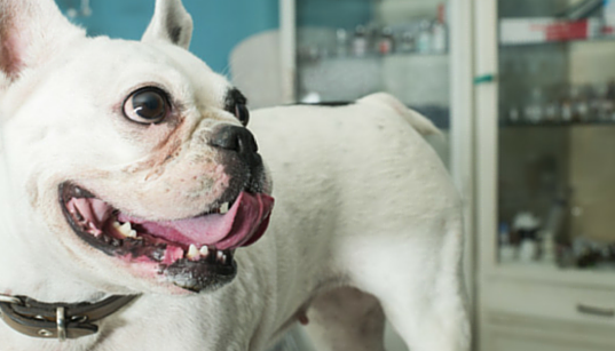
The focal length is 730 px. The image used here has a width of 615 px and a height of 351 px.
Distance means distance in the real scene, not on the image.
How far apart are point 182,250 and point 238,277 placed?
0.75ft

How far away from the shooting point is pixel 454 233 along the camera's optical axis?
3.82 ft

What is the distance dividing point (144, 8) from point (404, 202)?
146 centimetres

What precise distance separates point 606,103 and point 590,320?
29.5 inches

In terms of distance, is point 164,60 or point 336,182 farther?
point 336,182

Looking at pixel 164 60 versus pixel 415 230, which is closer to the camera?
pixel 164 60

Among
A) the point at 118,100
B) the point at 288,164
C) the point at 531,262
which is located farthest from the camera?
the point at 531,262

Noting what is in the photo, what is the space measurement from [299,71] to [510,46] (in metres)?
0.77

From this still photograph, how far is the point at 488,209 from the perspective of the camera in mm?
2413

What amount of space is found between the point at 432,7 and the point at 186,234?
2196 mm

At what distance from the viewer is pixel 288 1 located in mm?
2672

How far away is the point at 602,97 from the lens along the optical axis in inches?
99.7

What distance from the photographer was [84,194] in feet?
2.18

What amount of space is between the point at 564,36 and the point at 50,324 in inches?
86.8

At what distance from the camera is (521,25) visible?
2.46m

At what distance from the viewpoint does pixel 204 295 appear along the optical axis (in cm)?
83

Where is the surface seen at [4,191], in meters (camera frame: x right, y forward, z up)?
(-0.30, 0.71, -0.02)

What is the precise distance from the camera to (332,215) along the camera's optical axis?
111cm

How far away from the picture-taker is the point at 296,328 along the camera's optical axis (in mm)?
2641

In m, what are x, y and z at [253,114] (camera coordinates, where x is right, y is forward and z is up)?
(-0.09, 1.15, 0.10)

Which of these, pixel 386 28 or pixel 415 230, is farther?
pixel 386 28

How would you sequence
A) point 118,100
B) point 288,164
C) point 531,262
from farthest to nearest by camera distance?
1. point 531,262
2. point 288,164
3. point 118,100

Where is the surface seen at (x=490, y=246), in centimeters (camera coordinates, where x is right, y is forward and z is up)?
(61, 243, -23)
